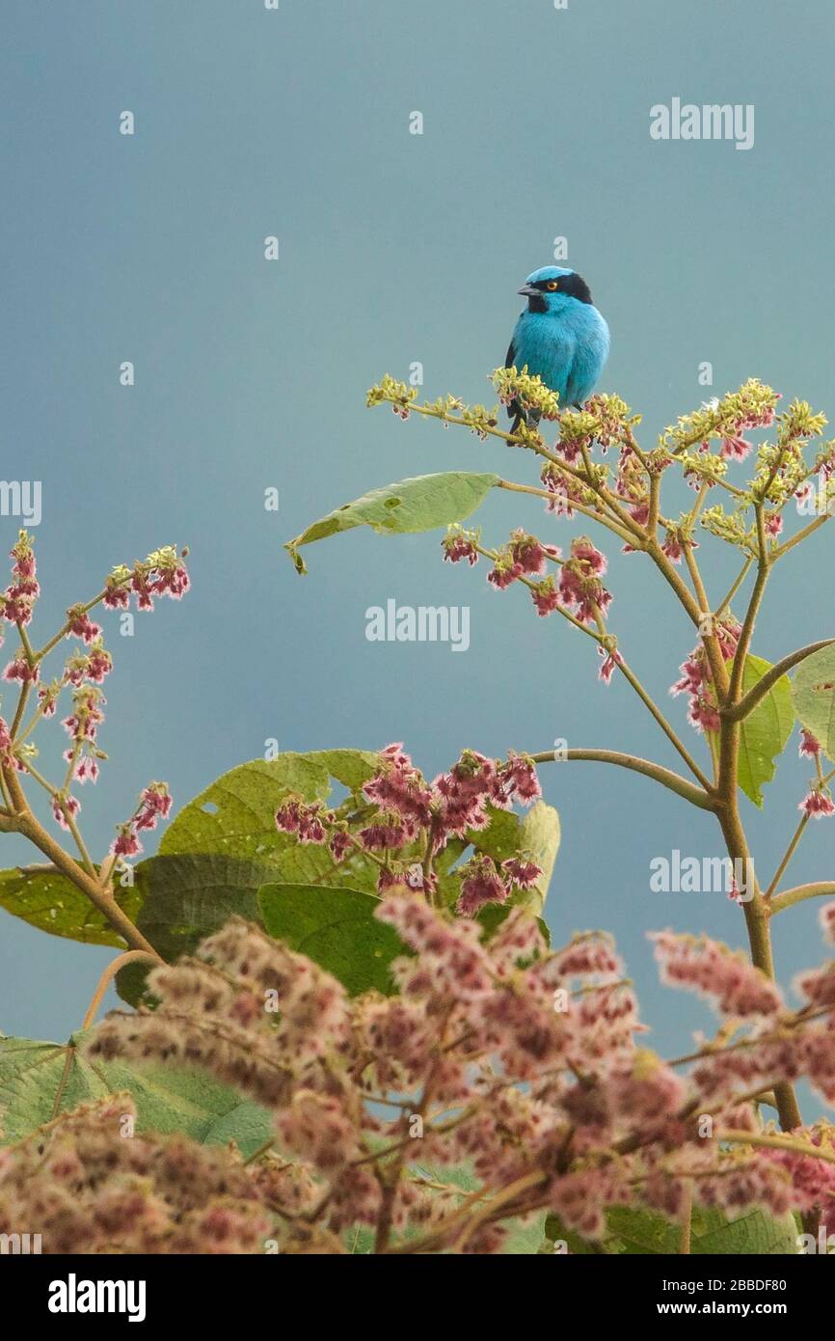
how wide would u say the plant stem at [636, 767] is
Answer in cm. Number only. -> 0.8
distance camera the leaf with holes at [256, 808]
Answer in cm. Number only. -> 124.6
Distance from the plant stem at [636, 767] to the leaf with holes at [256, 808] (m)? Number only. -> 0.249
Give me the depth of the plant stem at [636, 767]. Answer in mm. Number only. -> 1155
